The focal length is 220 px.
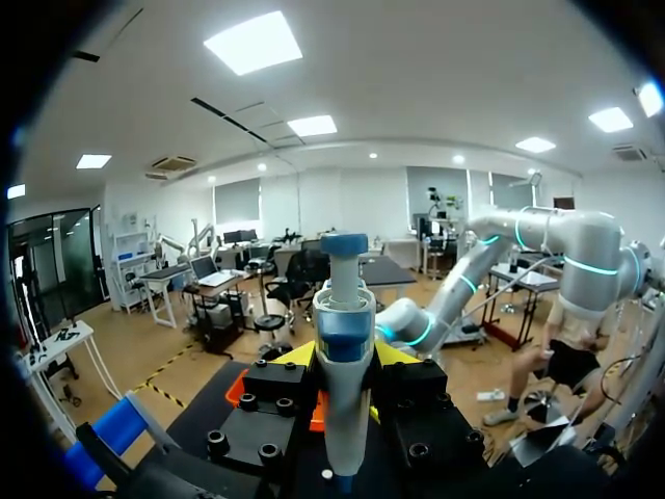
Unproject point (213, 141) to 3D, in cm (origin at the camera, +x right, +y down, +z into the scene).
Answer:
(-195.5, -178.1, 254.4)

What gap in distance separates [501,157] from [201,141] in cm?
522.5

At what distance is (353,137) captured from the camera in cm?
325.8

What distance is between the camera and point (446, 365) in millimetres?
1677

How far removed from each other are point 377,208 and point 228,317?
3917 millimetres

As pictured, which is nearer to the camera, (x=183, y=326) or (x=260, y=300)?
(x=183, y=326)

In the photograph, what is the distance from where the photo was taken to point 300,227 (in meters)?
5.286

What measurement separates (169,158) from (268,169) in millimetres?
2364

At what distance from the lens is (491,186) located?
15.048 ft

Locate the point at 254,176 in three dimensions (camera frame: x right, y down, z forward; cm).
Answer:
(-224.1, -210.7, 492.6)

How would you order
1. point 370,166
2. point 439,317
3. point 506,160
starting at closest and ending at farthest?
point 439,317, point 506,160, point 370,166

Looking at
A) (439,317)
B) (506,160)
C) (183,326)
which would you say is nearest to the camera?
(439,317)

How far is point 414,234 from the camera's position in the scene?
5050mm

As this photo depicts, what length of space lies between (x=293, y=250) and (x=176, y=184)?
3391 mm

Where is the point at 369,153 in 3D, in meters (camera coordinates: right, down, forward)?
(0.490, -2.040, 3.846)

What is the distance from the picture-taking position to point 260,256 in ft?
16.523

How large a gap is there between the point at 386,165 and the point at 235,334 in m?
4.595

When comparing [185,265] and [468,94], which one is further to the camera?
[185,265]

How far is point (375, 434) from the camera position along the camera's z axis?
1.440 feet

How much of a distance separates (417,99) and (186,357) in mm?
3774

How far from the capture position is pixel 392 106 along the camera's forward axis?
2.120 m

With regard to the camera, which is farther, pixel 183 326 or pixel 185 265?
pixel 185 265

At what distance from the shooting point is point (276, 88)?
1600 mm
